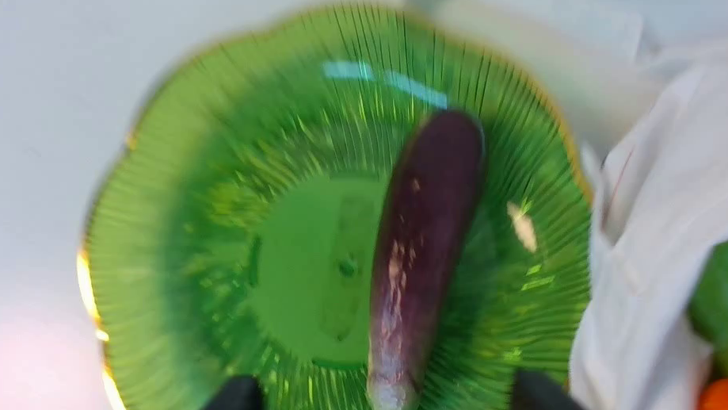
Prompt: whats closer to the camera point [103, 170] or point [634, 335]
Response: Going with point [634, 335].

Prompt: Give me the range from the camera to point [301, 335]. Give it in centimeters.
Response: Looks like 33.7 cm.

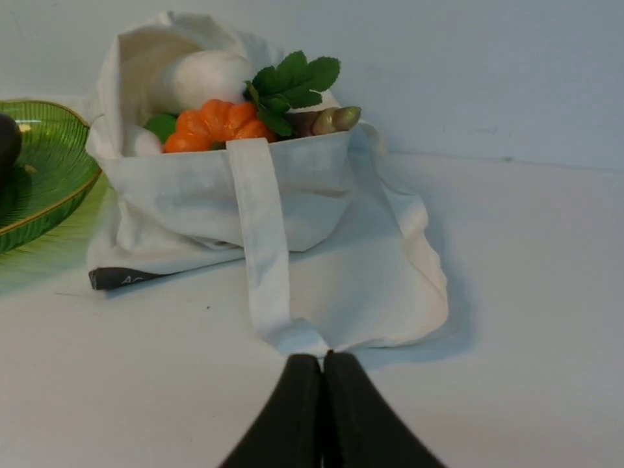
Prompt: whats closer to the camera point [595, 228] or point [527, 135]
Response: Going with point [595, 228].

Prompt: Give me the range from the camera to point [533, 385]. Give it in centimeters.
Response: Looks like 32.9 cm.

